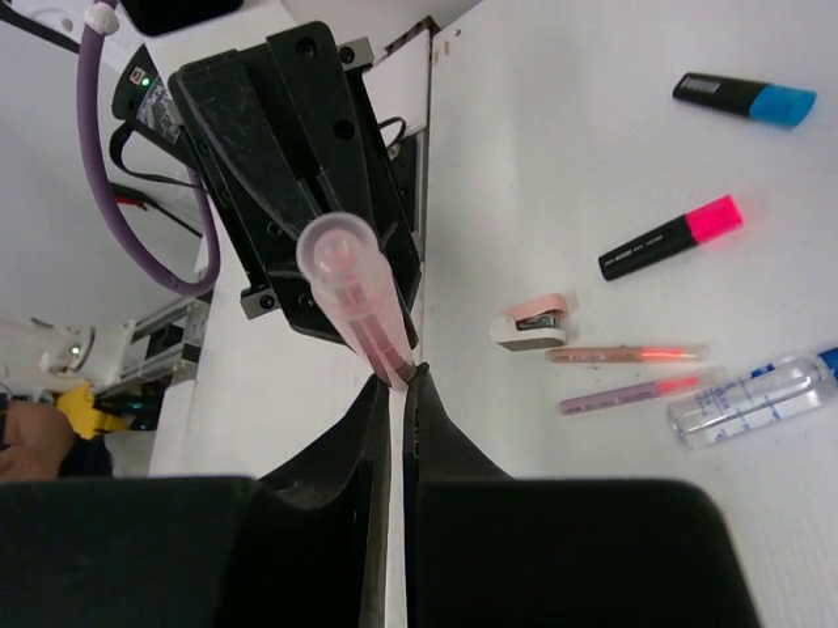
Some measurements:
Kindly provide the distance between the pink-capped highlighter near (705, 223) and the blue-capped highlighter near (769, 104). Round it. 10 cm
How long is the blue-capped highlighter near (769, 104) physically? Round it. 10 cm
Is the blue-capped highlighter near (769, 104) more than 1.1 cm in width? yes
